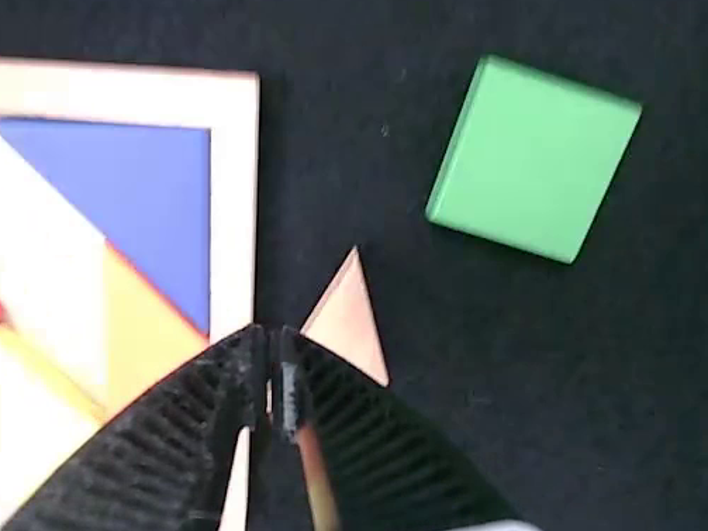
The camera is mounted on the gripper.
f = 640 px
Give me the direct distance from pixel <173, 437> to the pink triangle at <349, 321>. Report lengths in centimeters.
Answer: I get 6.5 cm.
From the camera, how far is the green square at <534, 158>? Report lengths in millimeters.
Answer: The camera is 143 mm from the green square at <534, 158>.
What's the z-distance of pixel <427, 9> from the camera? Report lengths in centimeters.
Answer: Estimated at 14.1 cm.
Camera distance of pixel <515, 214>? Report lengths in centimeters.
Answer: Pixel <515, 214> sits about 14.7 cm away.
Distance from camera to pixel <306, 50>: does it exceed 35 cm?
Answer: no
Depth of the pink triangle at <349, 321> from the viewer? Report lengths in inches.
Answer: That's 6.1 in.
